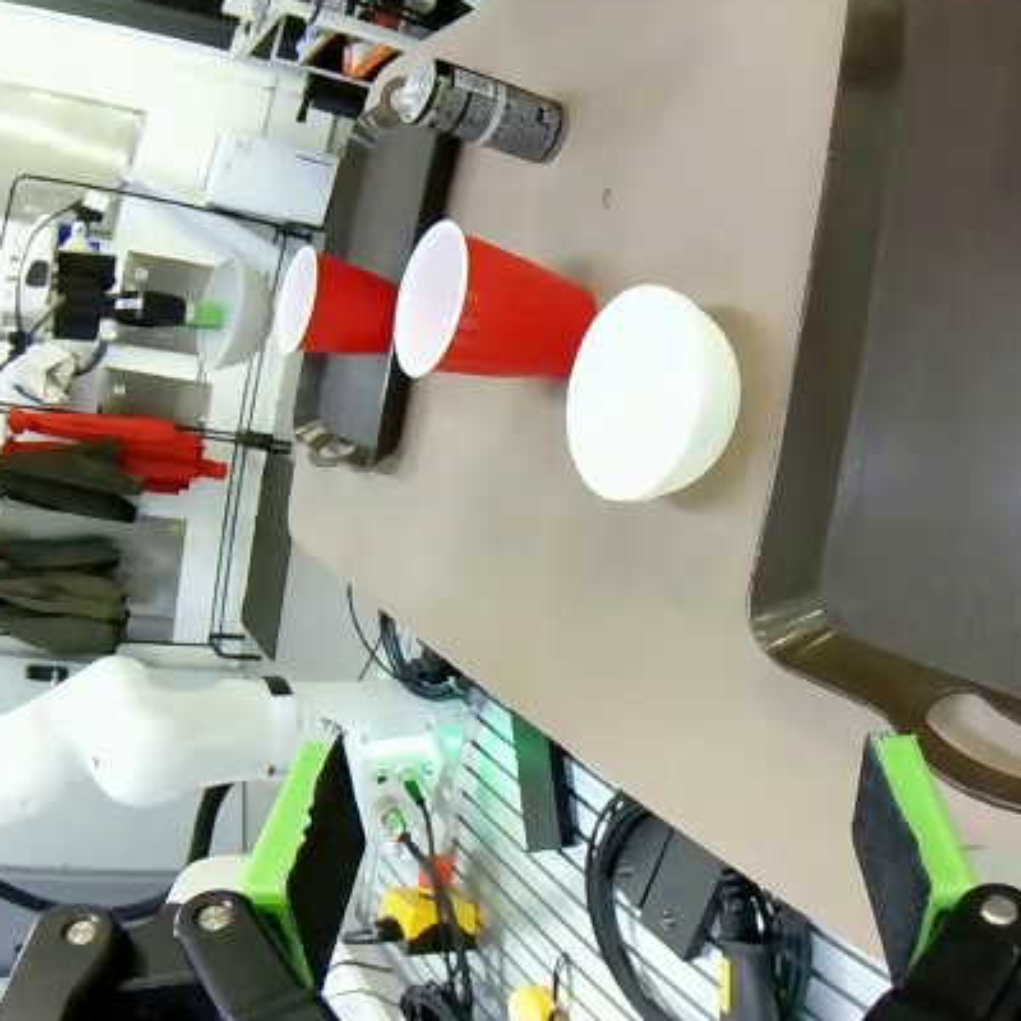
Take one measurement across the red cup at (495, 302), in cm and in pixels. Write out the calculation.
Real size ≈ 7.7 cm
Edge pixels: (464, 374), (515, 257)
Size in the image = √((515 − 464)² + (374 − 257)²) = 128 px
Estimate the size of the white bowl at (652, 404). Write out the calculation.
Real size ≈ 10.7 cm
Edge pixels: (653, 287), (653, 496)
Size in the image = 496 − 287 = 209 px
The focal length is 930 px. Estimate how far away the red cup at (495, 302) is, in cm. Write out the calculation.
Depth = focal length × real size ÷ size in the image = 930 × 7.7 ÷ 128 = 55.9 cm
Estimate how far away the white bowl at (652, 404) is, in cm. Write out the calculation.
Depth = focal length × real size ÷ size in the image = 930 × 10.7 ÷ 209 = 47.6 cm
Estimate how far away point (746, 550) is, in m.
0.456
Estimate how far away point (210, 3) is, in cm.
315.2
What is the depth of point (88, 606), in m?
3.725
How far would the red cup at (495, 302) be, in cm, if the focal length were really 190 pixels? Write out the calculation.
Depth = focal length × real size ÷ size in the image = 190 × 7.7 ÷ 128 = 11.4 cm
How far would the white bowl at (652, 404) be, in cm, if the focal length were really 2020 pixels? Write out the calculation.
Depth = focal length × real size ÷ size in the image = 2020 × 10.7 ÷ 209 = 103.4 cm
